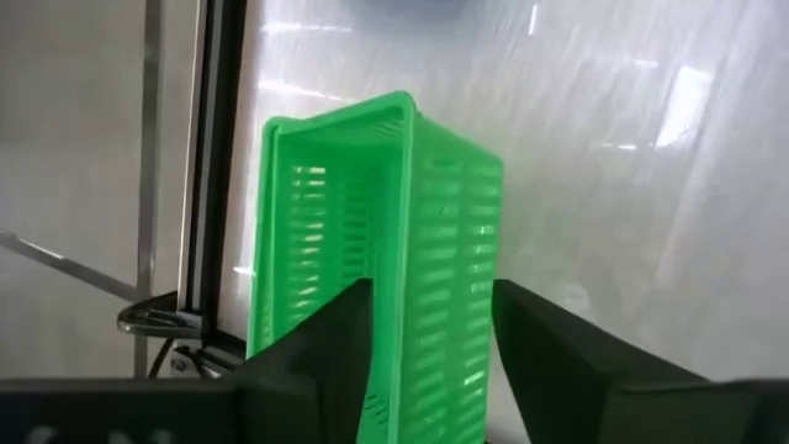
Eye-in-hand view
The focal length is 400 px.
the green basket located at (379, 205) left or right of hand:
Left.
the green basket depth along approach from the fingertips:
11.6 centimetres.
